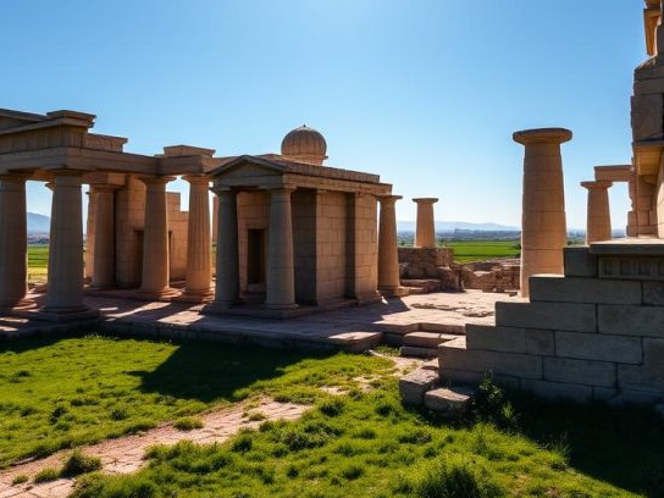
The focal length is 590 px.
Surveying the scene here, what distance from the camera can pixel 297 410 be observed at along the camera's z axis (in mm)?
9333

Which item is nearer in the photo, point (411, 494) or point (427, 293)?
point (411, 494)

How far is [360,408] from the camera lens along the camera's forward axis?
29.6ft

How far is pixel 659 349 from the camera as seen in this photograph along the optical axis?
311 inches

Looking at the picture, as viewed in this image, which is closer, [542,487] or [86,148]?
[542,487]

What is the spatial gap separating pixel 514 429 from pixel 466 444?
0.81 m

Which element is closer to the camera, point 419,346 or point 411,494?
point 411,494

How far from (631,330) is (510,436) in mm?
2243

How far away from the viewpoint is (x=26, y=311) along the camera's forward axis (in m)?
18.8

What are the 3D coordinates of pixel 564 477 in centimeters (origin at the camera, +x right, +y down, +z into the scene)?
(238, 235, 627)

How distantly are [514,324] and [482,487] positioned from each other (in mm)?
3319

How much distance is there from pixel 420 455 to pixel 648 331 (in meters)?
3.52

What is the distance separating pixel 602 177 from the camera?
2194 cm

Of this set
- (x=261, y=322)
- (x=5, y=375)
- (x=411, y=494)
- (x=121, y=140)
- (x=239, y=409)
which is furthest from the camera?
(x=121, y=140)

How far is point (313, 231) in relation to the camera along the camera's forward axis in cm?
1990

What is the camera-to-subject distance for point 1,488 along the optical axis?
6.85 metres

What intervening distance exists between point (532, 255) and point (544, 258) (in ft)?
0.90

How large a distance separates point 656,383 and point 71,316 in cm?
1598

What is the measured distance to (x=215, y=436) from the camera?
827 centimetres

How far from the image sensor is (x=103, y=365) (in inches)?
524

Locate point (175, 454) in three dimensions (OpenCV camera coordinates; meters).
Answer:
(-2.00, 2.59, 7.47)

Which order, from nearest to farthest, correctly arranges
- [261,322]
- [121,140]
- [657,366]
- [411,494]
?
[411,494] < [657,366] < [261,322] < [121,140]

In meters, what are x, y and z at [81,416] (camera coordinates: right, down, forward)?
(-4.03, 2.68, 9.38)
